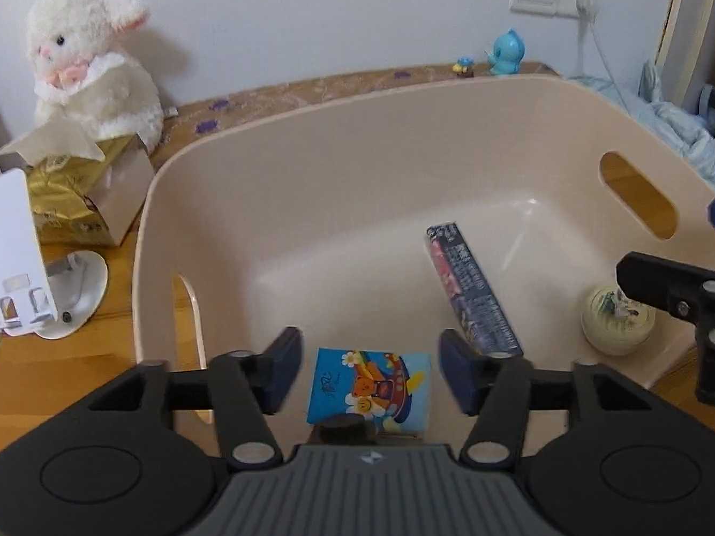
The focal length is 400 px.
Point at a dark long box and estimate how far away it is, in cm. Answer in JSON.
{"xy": [473, 291], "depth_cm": 24.7}
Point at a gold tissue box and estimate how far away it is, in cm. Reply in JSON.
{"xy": [77, 197], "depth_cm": 27.6}
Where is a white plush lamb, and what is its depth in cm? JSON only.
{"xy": [88, 63], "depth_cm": 31.0}
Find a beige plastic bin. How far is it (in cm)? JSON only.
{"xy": [318, 143], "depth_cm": 23.7}
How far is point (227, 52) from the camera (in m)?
0.457
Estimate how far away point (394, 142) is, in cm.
25.7
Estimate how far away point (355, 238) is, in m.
0.298
